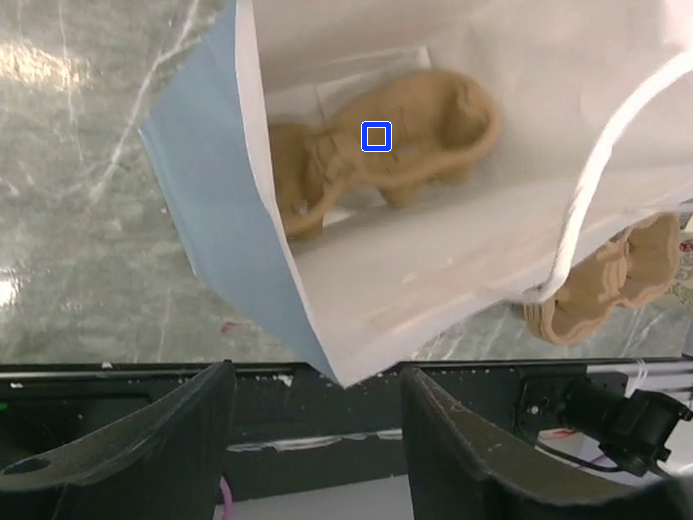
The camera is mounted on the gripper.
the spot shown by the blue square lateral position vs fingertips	3.0 centimetres to the right
